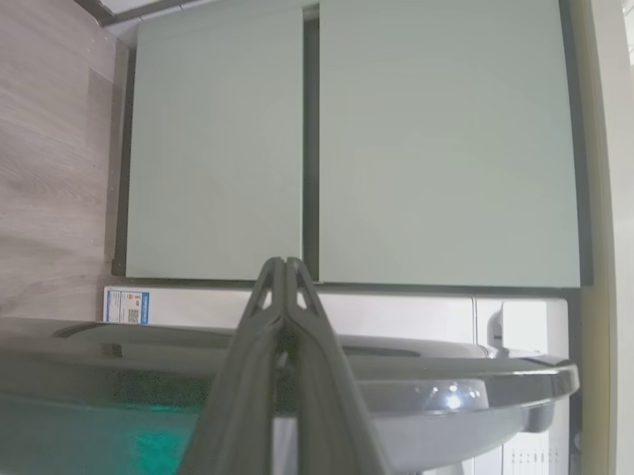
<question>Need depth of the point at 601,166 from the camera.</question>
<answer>It's about 44.1 centimetres away.</answer>
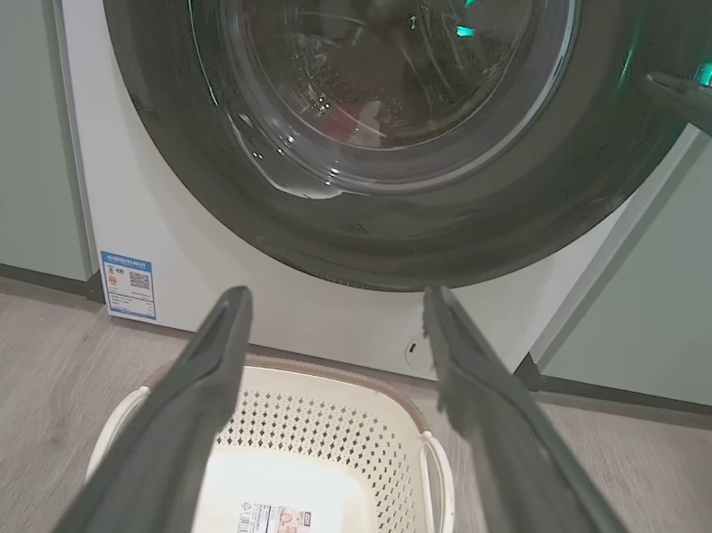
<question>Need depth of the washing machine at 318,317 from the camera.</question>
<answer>It's about 62.9 centimetres away.</answer>
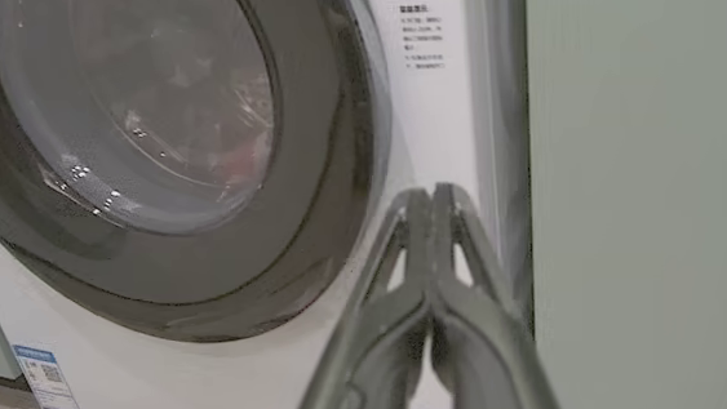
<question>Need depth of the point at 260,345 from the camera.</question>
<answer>It's about 68.2 centimetres away.</answer>
